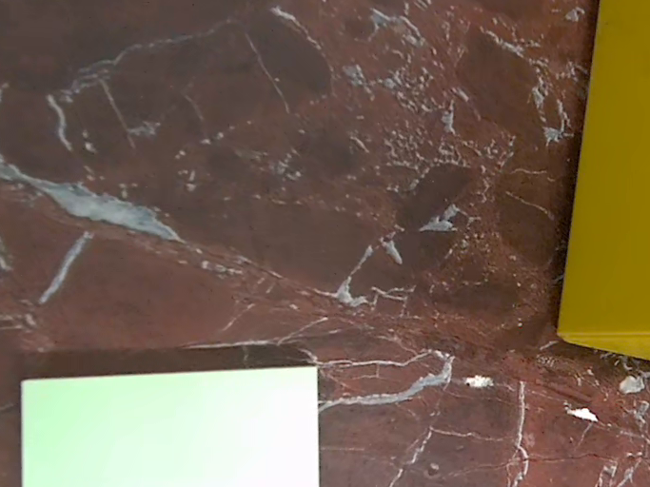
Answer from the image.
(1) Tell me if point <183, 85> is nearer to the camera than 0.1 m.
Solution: No.
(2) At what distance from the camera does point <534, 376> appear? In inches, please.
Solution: Roughly 9.2 in.
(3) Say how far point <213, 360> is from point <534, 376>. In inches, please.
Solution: About 4.6 in apart.
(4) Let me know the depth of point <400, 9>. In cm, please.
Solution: I'd estimate 23.8 cm.
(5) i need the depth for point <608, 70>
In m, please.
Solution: The camera is 0.232 m from point <608, 70>.
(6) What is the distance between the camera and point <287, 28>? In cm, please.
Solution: 22.7 cm or so.
